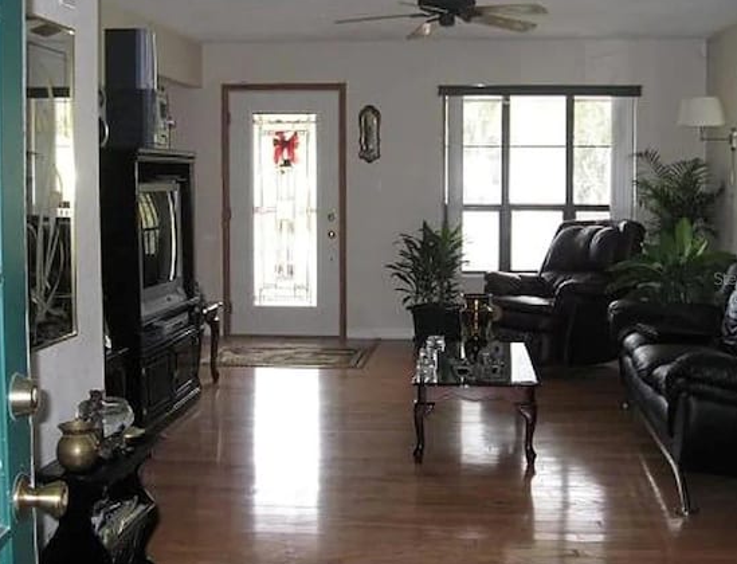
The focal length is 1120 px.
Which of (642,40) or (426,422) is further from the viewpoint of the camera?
(642,40)

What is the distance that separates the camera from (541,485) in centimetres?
483

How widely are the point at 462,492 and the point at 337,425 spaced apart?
1410mm

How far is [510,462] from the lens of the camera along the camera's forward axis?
5208 mm

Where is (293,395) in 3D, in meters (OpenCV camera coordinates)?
(-0.46, 0.69, 6.86)

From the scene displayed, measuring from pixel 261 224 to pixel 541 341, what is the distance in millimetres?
3044

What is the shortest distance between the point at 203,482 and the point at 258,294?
184 inches

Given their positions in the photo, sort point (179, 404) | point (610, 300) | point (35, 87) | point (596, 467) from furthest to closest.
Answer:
point (610, 300)
point (179, 404)
point (596, 467)
point (35, 87)

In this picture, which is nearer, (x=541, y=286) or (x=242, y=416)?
(x=242, y=416)

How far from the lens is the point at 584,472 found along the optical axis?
5046 millimetres

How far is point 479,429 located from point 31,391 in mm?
4375

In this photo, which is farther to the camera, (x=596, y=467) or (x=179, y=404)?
(x=179, y=404)

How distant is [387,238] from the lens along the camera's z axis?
936cm

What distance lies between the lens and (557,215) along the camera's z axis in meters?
9.25

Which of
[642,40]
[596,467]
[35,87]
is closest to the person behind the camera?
[35,87]

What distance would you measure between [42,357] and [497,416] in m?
3.55

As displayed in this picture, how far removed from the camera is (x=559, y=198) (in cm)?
922

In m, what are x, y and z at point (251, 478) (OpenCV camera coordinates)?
(-0.52, 0.87, 4.96)

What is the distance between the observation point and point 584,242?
8168 mm

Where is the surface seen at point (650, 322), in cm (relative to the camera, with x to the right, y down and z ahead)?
(155, 23, 620)

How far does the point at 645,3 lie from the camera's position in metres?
7.30

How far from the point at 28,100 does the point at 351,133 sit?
6.37m

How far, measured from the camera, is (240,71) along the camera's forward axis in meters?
9.33
